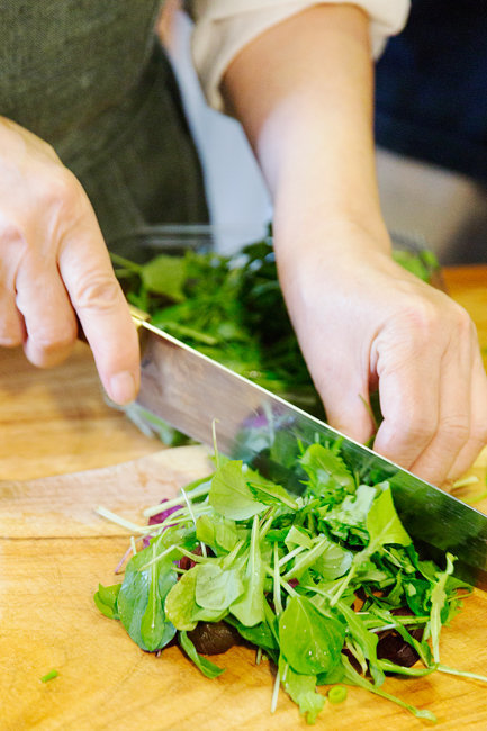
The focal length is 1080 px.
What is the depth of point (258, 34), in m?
0.666
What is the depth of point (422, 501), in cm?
53.7
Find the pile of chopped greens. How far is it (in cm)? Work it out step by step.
Position in the image: (287, 580)
Edges: (98, 510), (456, 611)
Span in the image = √((456 - 98)² + (611 - 510)²) = 372 px
Actual span ≈ 17.5 cm
Distance = focal length · actual span / span in the image = 1080 · 17.5 / 372 = 50.8 cm
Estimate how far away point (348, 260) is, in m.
0.583
